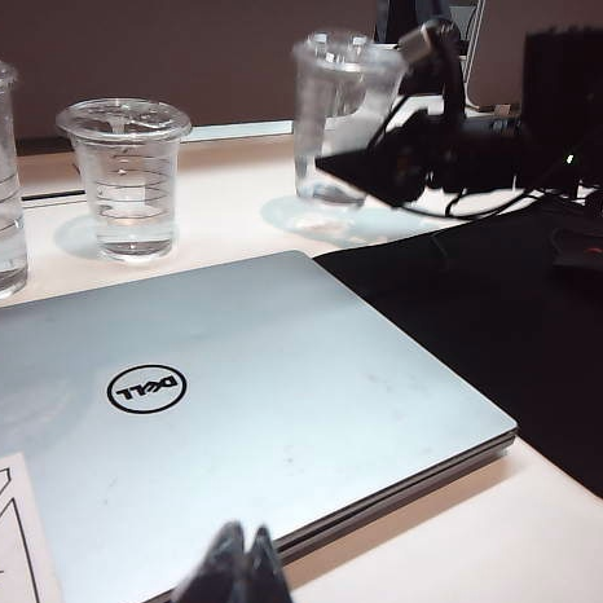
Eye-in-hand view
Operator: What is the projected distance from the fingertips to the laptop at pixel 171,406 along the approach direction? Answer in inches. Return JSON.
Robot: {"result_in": 6.8}
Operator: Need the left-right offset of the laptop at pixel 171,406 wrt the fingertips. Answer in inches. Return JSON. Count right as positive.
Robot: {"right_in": -2.4}
